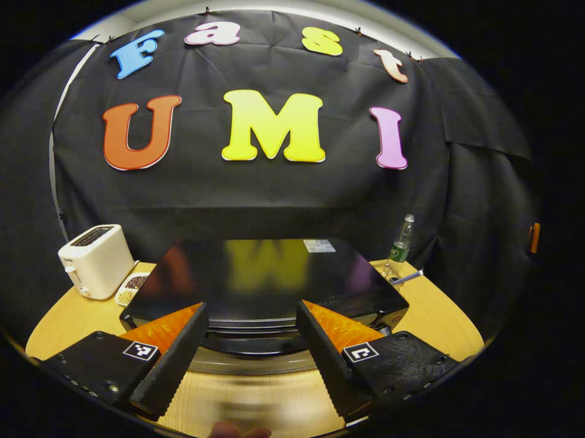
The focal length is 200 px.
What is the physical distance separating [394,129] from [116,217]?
1092 millimetres

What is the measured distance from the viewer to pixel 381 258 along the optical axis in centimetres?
75.5

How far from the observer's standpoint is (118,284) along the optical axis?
0.31 metres

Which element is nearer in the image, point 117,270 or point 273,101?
point 117,270

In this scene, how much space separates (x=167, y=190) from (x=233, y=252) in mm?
424

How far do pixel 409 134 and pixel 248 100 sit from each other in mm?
618

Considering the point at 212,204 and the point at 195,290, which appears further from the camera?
the point at 212,204

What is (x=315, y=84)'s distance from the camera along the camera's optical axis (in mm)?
557

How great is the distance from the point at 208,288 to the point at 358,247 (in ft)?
2.13

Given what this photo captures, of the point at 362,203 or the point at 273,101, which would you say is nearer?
the point at 273,101

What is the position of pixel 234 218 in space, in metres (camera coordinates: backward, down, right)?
(-0.581, -0.002, -0.179)

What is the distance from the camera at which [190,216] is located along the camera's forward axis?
0.54m

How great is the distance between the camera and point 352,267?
0.774 feet

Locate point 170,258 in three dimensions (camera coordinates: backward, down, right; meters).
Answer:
(-0.220, 0.060, -0.162)

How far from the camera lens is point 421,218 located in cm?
66.4

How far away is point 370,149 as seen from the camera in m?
0.65

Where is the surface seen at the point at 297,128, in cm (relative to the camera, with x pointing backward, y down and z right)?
(-57.5, -33.7, 2.6)

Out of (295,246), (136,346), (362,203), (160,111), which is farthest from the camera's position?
(362,203)

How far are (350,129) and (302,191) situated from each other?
1.073ft

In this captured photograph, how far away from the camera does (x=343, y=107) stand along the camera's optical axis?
0.61 metres

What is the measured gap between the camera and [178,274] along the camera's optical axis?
19.1 cm

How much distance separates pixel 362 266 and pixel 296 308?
0.12 meters

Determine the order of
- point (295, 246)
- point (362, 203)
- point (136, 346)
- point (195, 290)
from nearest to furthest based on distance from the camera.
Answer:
point (136, 346) < point (195, 290) < point (295, 246) < point (362, 203)
